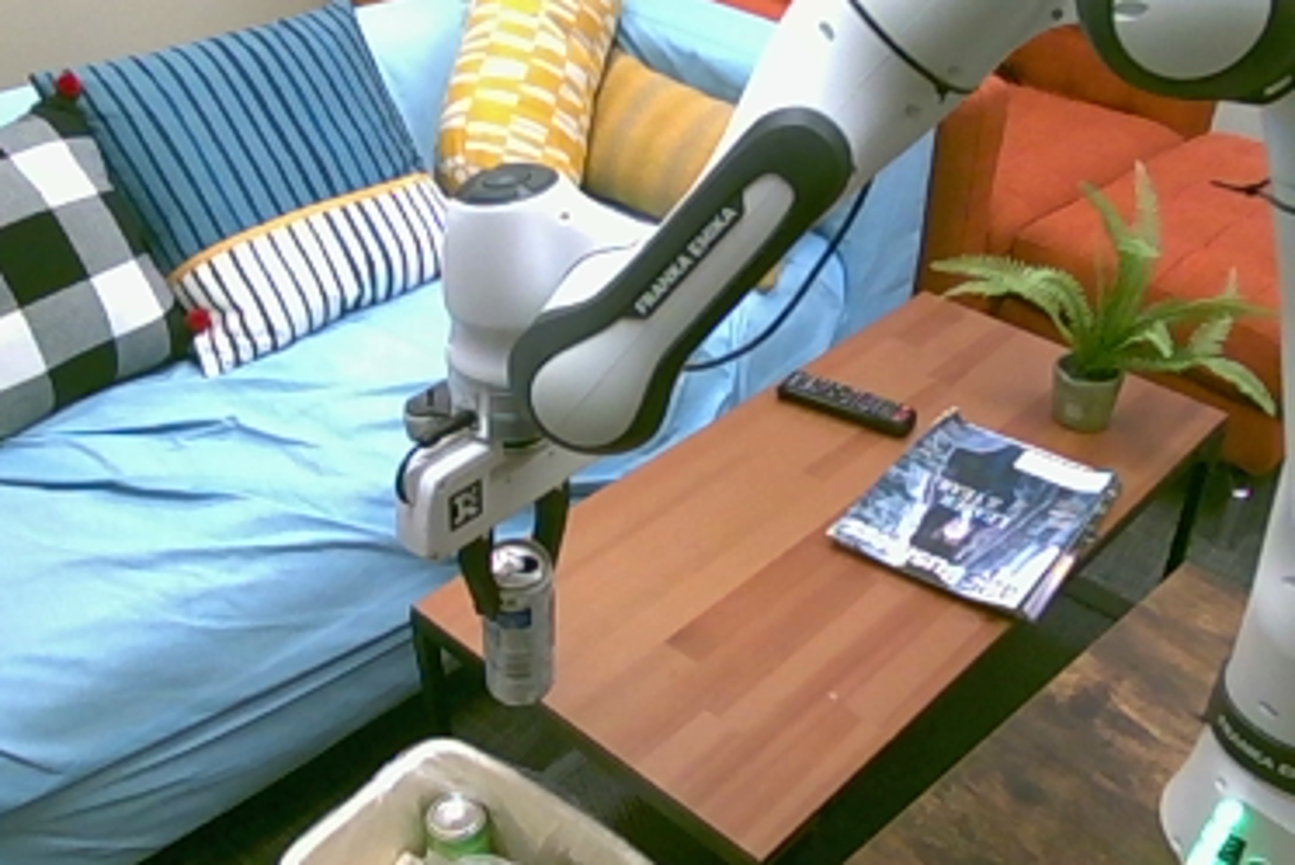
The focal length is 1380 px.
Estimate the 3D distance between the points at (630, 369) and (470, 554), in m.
0.28
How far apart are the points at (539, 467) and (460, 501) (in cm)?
7.8
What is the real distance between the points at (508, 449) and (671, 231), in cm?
25.8
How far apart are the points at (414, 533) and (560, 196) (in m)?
0.25
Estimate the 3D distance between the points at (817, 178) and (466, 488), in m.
0.35
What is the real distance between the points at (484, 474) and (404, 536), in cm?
6.9
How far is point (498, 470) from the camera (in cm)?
97.3
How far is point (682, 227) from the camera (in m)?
0.77
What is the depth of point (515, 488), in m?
0.99
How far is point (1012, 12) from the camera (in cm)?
71.6
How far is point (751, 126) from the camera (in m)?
0.75
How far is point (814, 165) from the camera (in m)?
0.74
